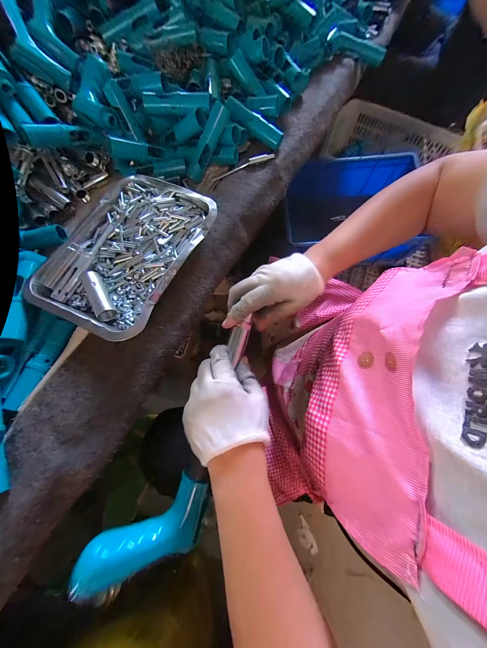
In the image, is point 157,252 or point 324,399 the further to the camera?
point 157,252

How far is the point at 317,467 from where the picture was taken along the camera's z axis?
21.3cm

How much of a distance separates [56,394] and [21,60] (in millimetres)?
549

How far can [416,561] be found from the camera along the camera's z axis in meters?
0.130

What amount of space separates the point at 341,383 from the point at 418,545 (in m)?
0.115

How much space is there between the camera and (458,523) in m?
0.122

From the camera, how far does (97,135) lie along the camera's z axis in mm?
385

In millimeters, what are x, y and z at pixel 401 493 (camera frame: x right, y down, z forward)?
(108, 116, 147)

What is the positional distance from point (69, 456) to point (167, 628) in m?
0.583

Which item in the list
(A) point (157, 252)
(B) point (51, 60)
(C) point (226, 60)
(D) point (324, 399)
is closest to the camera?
(D) point (324, 399)

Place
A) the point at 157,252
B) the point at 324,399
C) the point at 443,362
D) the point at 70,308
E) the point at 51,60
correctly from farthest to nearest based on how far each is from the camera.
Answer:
1. the point at 51,60
2. the point at 157,252
3. the point at 70,308
4. the point at 324,399
5. the point at 443,362

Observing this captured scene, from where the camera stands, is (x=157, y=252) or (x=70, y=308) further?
(x=157, y=252)

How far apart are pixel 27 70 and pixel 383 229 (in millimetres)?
640

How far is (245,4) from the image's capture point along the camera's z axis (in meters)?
0.445

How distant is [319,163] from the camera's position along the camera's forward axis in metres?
0.657

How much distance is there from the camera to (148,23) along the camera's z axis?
1.351ft

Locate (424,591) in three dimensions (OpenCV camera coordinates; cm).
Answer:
(10.4, 15.4, 12.3)

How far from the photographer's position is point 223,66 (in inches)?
17.14

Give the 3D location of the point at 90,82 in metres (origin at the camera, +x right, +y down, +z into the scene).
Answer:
(-0.266, -0.421, 0.373)

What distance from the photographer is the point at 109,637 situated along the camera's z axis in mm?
433

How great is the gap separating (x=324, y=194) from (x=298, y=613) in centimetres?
97.6

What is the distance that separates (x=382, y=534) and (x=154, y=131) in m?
0.647

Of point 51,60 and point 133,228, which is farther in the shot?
point 51,60
